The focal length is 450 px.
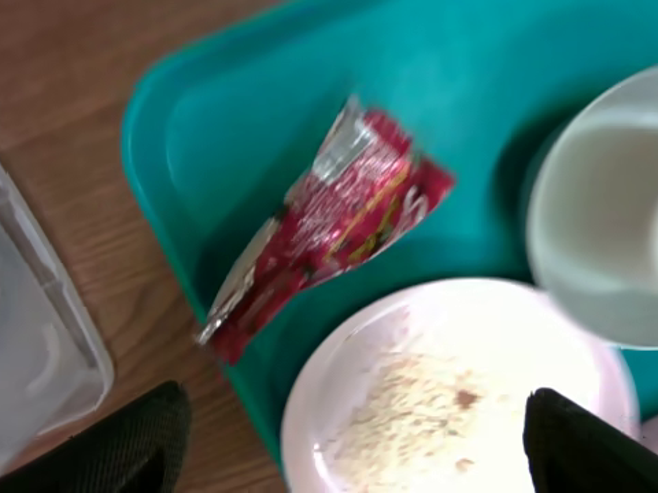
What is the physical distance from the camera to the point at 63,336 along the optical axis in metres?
0.245

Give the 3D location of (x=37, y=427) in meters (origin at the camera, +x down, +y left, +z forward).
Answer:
(0.103, 0.165, 0.262)

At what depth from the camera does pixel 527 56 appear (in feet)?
0.680

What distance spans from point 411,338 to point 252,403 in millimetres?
93

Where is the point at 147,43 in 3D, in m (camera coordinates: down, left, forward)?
(-0.097, 0.086, 0.217)

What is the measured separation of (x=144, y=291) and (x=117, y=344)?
0.036 meters

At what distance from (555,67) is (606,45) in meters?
0.026

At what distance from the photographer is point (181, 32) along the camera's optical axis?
0.708 ft

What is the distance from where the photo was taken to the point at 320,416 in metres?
0.243

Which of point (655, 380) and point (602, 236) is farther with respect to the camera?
point (655, 380)

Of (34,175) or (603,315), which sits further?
(34,175)

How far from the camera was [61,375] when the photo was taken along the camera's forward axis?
249mm

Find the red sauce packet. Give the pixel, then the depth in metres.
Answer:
(329, 218), 0.206 metres

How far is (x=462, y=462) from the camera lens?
250 mm

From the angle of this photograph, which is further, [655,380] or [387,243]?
[655,380]

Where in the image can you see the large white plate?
(469, 341)

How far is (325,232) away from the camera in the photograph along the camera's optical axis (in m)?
0.207

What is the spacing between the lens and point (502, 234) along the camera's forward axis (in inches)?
8.93

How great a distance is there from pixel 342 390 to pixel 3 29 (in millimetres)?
242

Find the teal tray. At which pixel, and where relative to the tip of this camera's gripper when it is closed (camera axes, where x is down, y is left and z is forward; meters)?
[469,69], offset (-0.120, -0.062, 0.115)
